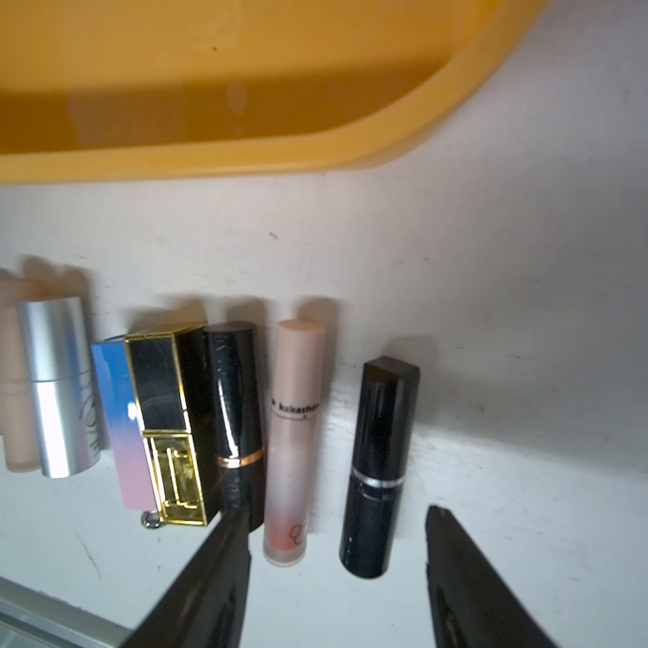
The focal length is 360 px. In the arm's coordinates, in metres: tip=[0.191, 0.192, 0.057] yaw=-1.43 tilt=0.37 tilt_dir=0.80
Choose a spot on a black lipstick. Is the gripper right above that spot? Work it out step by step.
Black lipstick: at (379, 466)
Going straight down, the gripper lands at: (356, 457)
Offset right in the picture ≈ 0.009 m
Offset up in the picture ≈ -0.002 m
Picture right, in the arm's axes = (cos(yaw), sin(yaw)) = (cos(-1.43), sin(-1.43)) = (0.140, -0.990)
Picture up, in the arm's axes = (-sin(yaw), cos(yaw)) = (0.990, 0.140)
Move = offset right × picture right + offset up × picture up = 0.009 × (0.140, -0.990) + (-0.002) × (0.990, 0.140) = (-0.001, -0.009) m
Goal = tip + move = (0.191, 0.192) + (-0.001, -0.009) = (0.190, 0.183) m
Length of the move = √((-0.001)² + (-0.009)²) = 0.009 m
Lined up (within 0.02 m)? 0.009 < 0.02, so yes
